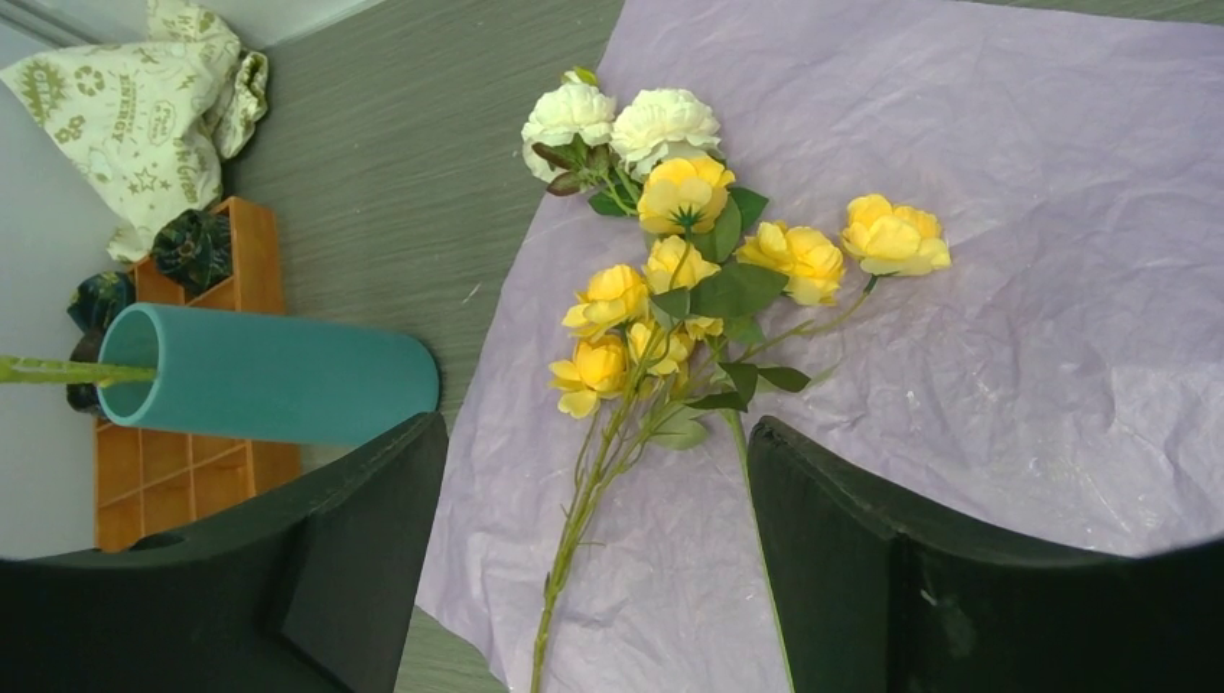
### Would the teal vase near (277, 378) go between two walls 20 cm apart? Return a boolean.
true

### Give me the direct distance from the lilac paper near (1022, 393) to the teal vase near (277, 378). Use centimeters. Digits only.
43.0

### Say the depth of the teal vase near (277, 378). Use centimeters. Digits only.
39.6

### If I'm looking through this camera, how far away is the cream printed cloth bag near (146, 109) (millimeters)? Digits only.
653

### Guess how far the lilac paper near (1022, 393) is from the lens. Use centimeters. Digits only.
31.8

